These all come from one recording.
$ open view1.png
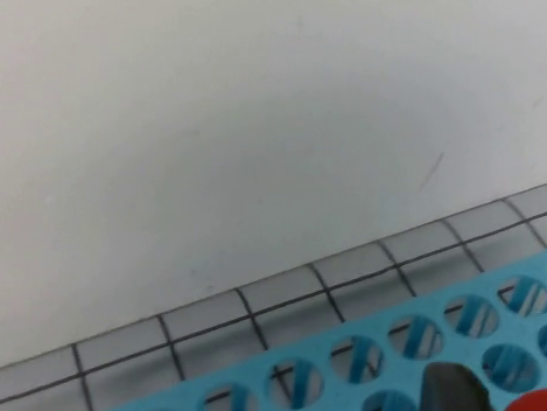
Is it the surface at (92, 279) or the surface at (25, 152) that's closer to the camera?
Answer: the surface at (25, 152)
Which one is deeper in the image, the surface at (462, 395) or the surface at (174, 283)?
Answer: I think the surface at (174, 283).
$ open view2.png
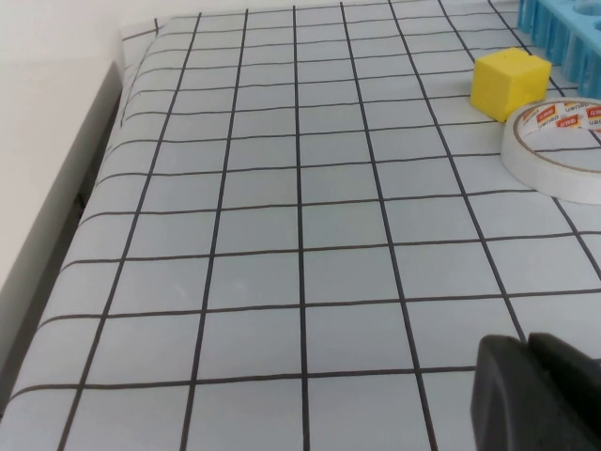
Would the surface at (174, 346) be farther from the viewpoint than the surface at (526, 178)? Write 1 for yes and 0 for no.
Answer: 0
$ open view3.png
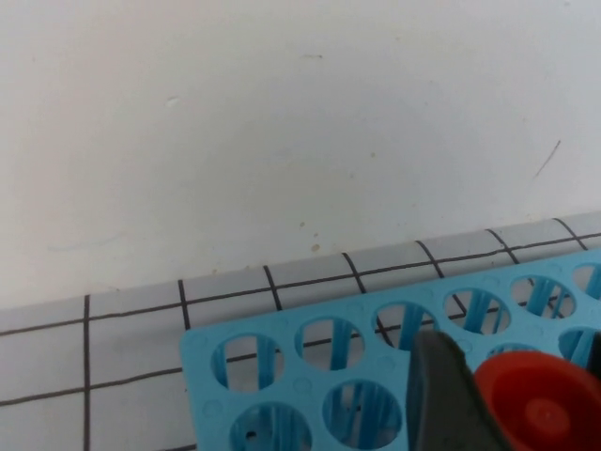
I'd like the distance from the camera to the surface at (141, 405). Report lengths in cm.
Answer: Somewhere near 27.3 centimeters.
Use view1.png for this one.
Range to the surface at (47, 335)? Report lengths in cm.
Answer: It's about 38.3 centimeters away.
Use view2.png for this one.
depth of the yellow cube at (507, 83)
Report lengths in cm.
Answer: Roughly 38.7 centimeters from the viewpoint.
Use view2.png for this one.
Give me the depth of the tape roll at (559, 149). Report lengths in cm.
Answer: Maybe 37.8 centimeters.
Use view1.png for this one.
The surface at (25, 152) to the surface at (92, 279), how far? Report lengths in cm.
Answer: It's about 9.2 centimeters.
